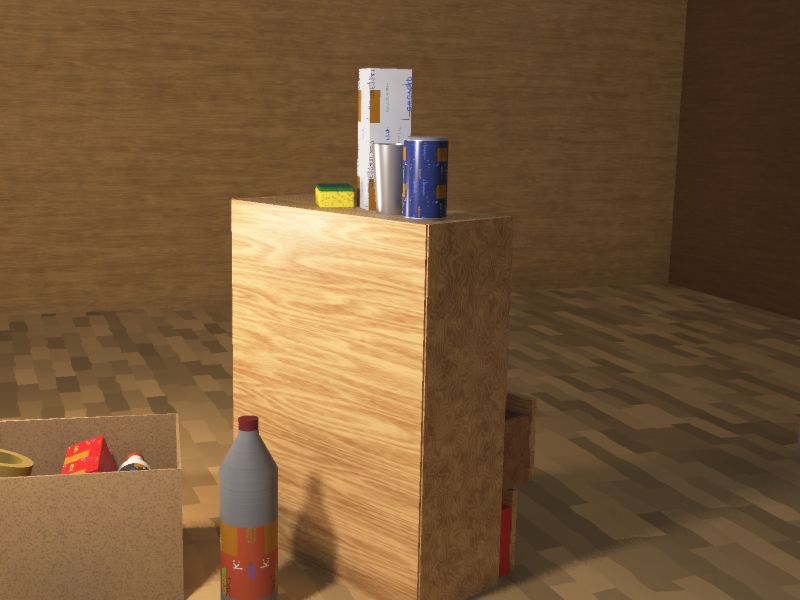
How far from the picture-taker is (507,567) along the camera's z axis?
179.8 centimetres

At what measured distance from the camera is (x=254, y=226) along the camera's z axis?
1.813 metres

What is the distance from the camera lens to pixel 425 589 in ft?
5.378

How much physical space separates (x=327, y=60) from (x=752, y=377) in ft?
6.438

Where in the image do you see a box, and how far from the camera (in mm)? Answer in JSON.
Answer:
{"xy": [380, 121], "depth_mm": 1684}

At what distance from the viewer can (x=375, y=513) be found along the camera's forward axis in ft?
5.503

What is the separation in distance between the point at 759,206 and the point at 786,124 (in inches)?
13.44

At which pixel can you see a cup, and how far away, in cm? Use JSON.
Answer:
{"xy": [388, 177], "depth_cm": 163.1}

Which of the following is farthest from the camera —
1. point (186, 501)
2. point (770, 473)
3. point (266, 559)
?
point (770, 473)

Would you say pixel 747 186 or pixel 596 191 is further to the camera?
pixel 596 191

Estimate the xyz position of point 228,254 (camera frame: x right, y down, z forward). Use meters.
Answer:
(-0.651, -0.173, 4.060)

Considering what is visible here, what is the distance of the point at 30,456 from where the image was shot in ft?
6.184

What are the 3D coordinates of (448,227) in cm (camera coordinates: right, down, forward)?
(7.1, -10.6, 155.7)

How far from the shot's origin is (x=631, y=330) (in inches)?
148.83

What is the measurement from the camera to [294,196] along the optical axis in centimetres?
192.6

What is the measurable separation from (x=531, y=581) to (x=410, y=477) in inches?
13.14

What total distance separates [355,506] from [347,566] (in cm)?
11.0

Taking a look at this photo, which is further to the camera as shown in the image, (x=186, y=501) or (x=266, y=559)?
(x=186, y=501)

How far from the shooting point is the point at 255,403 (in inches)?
73.62
